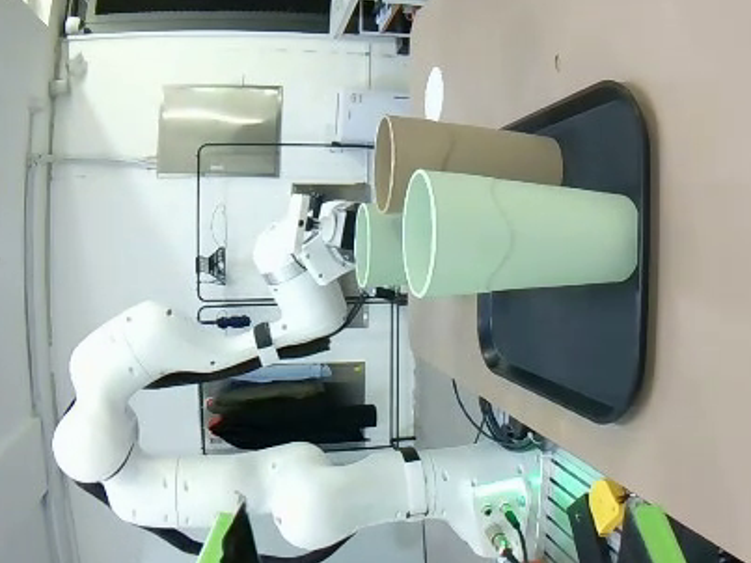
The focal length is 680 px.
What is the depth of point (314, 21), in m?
4.267
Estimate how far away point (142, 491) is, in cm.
91.9
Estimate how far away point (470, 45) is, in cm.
81.8
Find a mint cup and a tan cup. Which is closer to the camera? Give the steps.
Mint cup: pixel (481, 233), depth: about 42.4 cm
Tan cup: pixel (410, 144), depth: about 53.8 cm
Depths: 42.4 < 53.8
Answer: mint cup
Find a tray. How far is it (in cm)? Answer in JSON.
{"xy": [567, 343], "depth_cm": 58.6}
